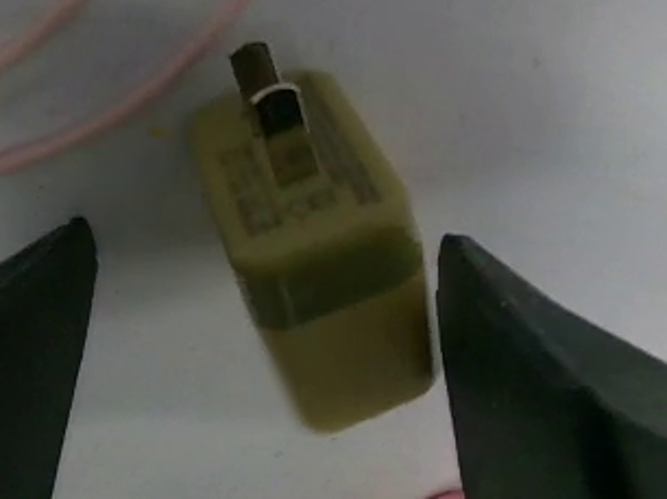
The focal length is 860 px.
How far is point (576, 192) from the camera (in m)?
0.19
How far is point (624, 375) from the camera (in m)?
0.09
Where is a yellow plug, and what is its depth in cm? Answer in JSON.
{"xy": [308, 201], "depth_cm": 11.9}
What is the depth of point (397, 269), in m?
0.12
